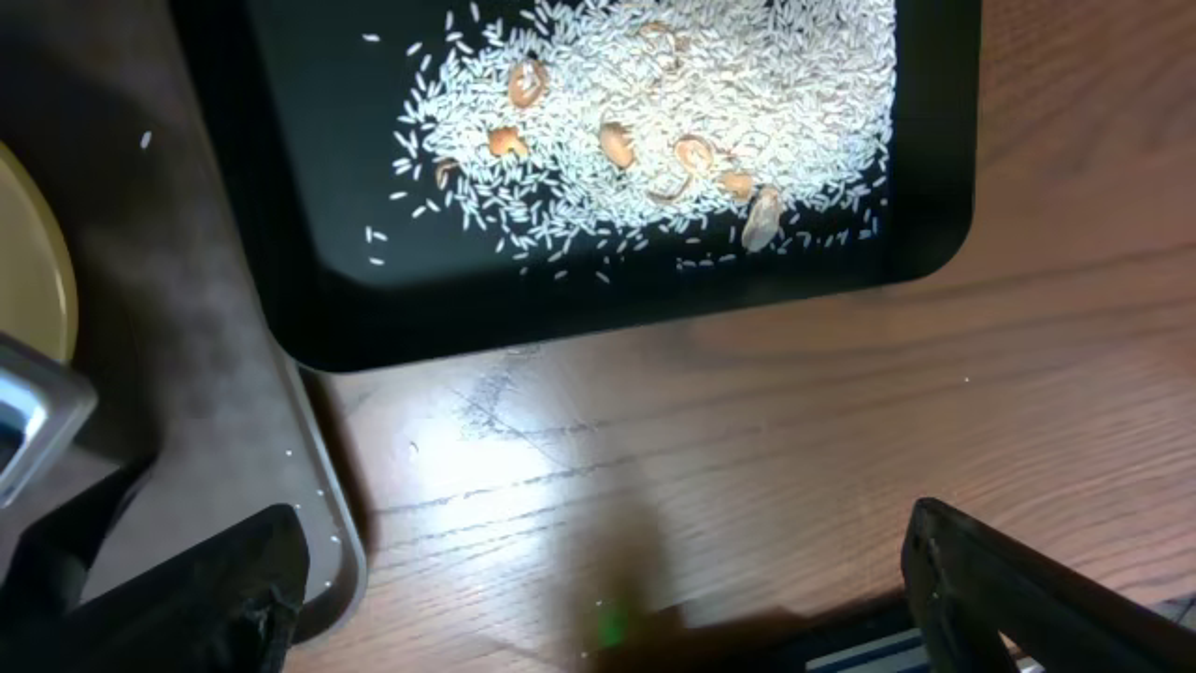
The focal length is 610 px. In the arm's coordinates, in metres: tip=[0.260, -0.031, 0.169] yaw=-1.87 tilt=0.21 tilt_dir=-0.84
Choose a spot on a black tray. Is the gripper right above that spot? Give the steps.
Black tray: pixel (337, 281)
Spot straight below the gripper: (550, 323)
Offset right in the image: about -0.089 m
Offset up in the image: about 0.015 m
Image right, in the arm's axes = (cos(yaw), sin(yaw)) = (cos(-1.87), sin(-1.87)) = (-0.295, -0.956)
Image up, in the arm's axes = (-sin(yaw), cos(yaw)) = (0.956, -0.295)
Move = offset right * image right + offset up * image up = -0.089 * (-0.295, -0.956) + 0.015 * (0.956, -0.295) = (0.041, 0.081) m
Goal = tip + move = (0.260, -0.031) + (0.041, 0.081) = (0.301, 0.050) m
Distance to move = sqrt(0.041^2 + 0.081^2) = 0.091 m
Lined up (within 0.02 m)? 0.091 >= 0.02, so no
